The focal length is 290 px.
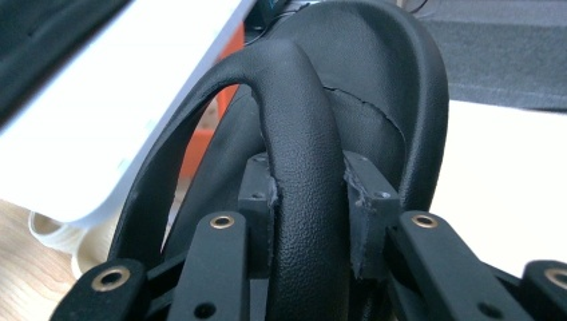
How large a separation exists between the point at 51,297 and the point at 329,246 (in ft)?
1.254

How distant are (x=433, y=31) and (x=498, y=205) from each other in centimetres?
129.1

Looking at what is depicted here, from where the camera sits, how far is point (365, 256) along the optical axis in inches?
2.94

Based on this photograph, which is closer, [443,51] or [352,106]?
[352,106]

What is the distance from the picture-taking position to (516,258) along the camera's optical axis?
230mm

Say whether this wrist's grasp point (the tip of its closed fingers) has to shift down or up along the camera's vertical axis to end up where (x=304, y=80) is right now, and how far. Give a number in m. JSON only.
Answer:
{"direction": "up", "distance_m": 0.034}

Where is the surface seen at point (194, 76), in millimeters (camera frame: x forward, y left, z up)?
(184, 56, 53)

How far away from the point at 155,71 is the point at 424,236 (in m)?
0.190

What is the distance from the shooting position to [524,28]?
1.152 m

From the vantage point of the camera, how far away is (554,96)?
3.168 ft

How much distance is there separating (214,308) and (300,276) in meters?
0.030

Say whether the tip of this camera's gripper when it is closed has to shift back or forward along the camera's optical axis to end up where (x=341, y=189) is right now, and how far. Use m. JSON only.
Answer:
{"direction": "back", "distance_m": 0.028}

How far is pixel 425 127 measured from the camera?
0.344 ft

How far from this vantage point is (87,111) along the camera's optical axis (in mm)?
188

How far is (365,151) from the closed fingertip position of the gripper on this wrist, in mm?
30

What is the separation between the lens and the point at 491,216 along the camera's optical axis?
9.90 inches

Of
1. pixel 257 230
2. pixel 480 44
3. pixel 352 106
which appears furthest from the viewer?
pixel 480 44

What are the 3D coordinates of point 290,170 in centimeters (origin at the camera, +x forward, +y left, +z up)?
(8.4, -0.2, -0.3)

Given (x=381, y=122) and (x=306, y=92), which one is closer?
(x=306, y=92)

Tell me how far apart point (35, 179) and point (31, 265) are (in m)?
0.275

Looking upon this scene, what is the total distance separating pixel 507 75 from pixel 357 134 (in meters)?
1.255

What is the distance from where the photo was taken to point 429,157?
0.328ft

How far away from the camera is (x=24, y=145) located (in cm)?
18.4

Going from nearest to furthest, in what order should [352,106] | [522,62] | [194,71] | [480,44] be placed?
[352,106], [194,71], [522,62], [480,44]

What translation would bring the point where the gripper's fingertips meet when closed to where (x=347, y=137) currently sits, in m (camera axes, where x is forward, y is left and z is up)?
(0.021, -0.020, 0.017)

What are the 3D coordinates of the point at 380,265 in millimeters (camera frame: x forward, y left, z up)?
(75, -25, -27)

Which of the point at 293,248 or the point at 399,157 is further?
the point at 399,157
